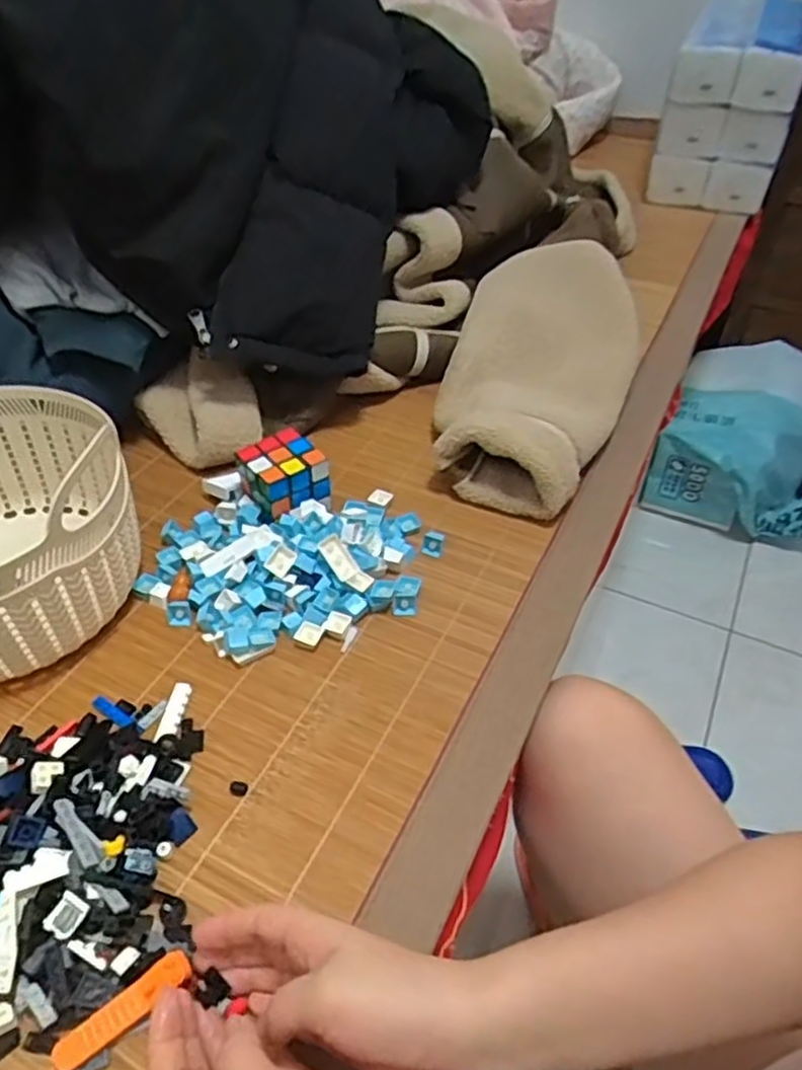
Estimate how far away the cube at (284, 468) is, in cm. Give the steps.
Endpoints: (243, 485), (327, 460)
Physical span ~ 7.6 cm
Span in the image = sqrt((327 - 243)**2 + (485 - 460)**2) = 88 px
Focal length ~ 730 px
Depth = focal length * physical span / span in the image = 730 * 7.6 / 88 = 63.0 cm
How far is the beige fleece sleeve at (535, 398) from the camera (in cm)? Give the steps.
Endpoints: (593, 241), (492, 509)
Physical span ~ 29.3 cm
Span in the image = sqrt((593 - 492)**2 + (509 - 241)**2) = 286 px
Depth = focal length * physical span / span in the image = 730 * 29.3 / 286 = 74.8 cm
